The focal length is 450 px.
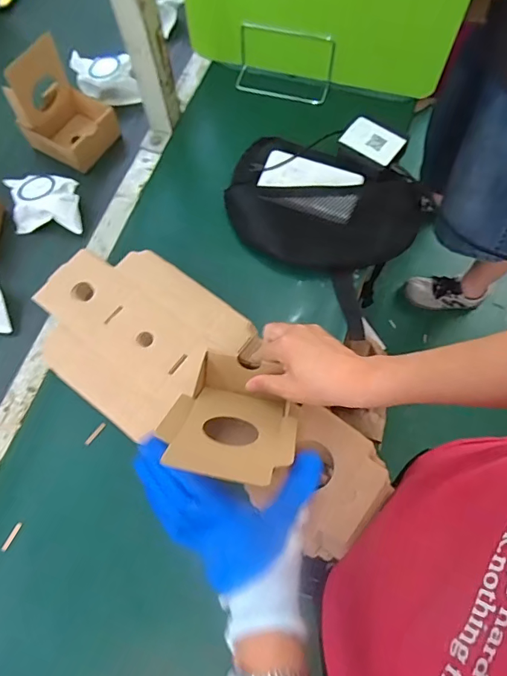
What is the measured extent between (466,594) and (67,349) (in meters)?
0.48

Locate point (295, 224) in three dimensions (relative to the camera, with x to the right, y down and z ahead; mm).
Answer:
(59, -160, 632)

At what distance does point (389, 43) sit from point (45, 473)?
758mm

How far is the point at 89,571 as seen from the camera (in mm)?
508

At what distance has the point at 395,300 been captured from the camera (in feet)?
4.73

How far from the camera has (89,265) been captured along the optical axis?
58.8cm

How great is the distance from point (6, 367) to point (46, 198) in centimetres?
24.5

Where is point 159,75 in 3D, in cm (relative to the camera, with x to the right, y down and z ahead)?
(-13.3, -37.3, 63.2)

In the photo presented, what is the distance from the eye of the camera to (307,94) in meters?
0.74

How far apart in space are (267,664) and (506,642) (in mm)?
176

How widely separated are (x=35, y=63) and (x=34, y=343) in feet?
1.29

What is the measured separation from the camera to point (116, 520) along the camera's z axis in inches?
20.81

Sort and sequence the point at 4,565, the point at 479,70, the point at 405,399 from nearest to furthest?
the point at 405,399
the point at 4,565
the point at 479,70

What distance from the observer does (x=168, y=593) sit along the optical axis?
0.50 meters

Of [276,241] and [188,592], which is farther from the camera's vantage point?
[276,241]

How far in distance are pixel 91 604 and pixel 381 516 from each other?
33.3 centimetres

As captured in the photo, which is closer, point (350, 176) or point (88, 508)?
point (88, 508)

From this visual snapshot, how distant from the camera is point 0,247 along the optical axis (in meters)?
0.67

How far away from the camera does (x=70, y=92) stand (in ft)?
2.31

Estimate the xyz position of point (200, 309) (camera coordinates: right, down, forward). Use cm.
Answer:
(-6.6, -3.6, 55.5)

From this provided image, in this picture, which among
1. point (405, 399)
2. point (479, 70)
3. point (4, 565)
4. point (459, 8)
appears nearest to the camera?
point (405, 399)

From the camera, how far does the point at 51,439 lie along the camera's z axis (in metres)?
0.55

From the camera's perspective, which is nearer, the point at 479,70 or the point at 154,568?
the point at 154,568
